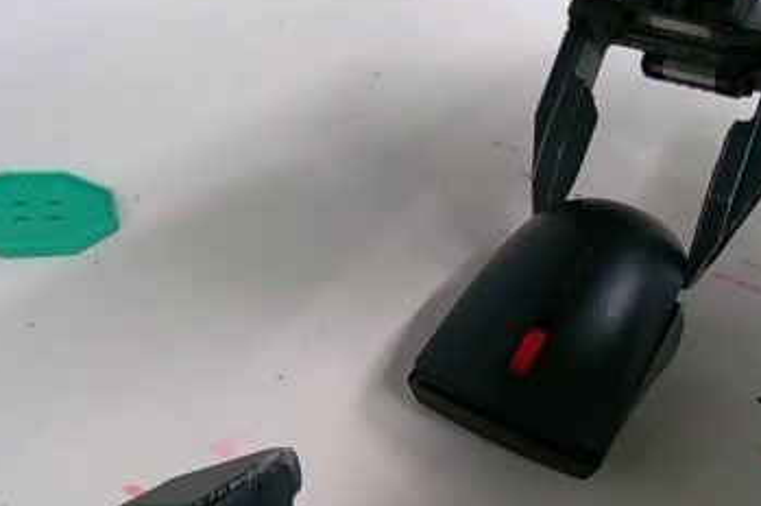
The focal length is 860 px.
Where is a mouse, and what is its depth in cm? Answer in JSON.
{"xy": [565, 326], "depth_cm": 24.2}
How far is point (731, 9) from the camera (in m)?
0.27
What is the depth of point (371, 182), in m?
0.33
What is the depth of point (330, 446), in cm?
21.9
